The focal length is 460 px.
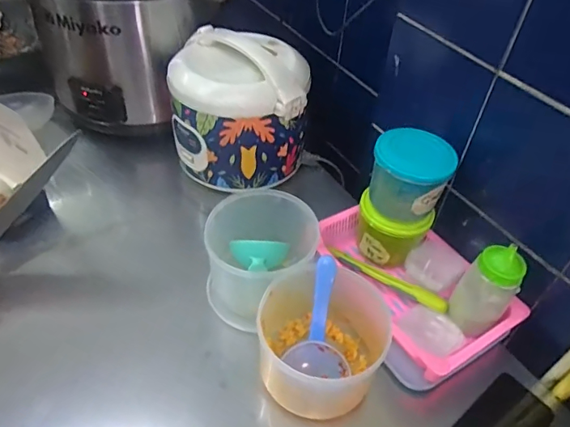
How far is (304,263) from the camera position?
0.633m

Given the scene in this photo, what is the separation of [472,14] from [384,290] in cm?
46.1

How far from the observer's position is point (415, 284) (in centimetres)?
75.1

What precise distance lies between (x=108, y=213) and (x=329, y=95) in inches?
23.47

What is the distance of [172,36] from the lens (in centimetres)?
92.2

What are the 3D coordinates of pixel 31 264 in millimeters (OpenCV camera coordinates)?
(-408, 82, 748)

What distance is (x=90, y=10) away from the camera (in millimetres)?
856

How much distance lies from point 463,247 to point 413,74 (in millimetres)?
316

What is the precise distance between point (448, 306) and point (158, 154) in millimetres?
723

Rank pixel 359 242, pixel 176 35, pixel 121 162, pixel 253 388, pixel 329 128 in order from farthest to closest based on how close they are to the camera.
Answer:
pixel 329 128, pixel 121 162, pixel 176 35, pixel 359 242, pixel 253 388

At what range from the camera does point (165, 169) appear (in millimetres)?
1108

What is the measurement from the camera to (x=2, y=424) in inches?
24.08

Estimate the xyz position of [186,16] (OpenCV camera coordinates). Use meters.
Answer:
(-0.190, -0.380, 0.893)

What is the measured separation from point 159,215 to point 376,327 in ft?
2.253

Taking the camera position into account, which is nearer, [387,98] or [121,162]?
[387,98]

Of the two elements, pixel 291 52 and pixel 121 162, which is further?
pixel 121 162

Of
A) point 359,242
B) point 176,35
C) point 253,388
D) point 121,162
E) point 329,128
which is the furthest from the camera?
point 329,128

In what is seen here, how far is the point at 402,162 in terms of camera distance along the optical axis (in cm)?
67.8

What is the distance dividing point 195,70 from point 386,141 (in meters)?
0.348

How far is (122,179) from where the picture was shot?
3.508 feet

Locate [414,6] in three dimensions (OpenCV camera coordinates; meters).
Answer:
(0.209, -0.335, 0.747)

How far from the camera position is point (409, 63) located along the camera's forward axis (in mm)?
804
